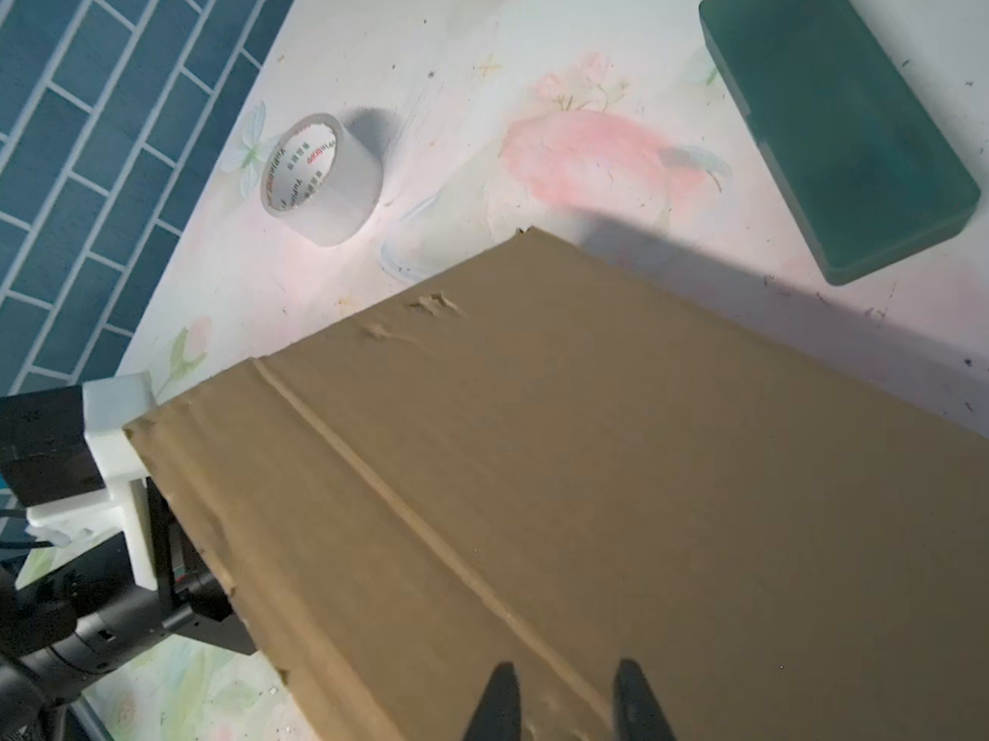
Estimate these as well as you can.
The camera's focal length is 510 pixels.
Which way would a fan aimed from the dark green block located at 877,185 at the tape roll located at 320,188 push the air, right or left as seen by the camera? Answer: left
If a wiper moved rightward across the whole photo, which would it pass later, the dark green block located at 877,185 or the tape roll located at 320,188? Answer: the dark green block
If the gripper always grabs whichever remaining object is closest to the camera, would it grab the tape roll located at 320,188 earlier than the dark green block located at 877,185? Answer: no
